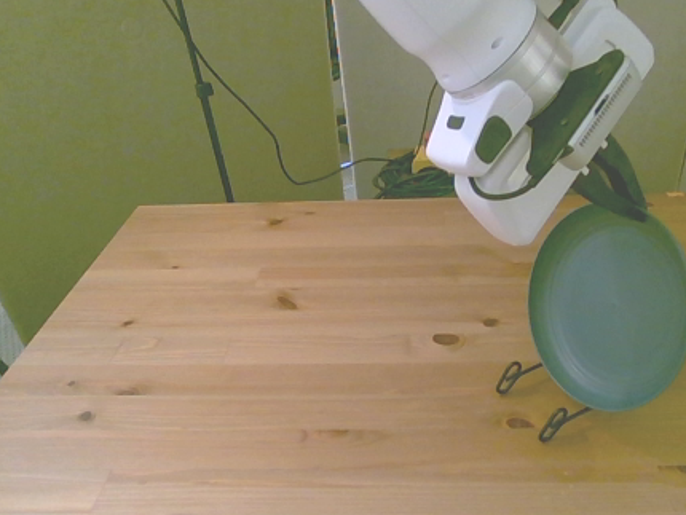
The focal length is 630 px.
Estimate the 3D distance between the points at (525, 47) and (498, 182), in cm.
9.9
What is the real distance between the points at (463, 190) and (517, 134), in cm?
5.8
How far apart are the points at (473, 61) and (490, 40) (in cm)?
1.7
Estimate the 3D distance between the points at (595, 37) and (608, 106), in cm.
5.4
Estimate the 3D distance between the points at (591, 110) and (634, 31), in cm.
7.0
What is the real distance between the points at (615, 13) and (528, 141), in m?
0.12
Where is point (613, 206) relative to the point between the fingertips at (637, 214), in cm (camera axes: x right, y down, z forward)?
-3.1, -0.5, -3.0
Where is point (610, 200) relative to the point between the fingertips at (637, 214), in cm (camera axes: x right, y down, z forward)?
-3.5, -1.0, -3.4
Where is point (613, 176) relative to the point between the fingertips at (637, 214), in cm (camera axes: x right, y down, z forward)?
-3.3, -3.0, -3.8
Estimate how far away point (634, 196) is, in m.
0.54
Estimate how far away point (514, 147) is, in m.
0.45
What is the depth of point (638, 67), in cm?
50.0
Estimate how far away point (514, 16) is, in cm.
41.4
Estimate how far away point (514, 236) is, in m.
0.48
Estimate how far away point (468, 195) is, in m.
0.47
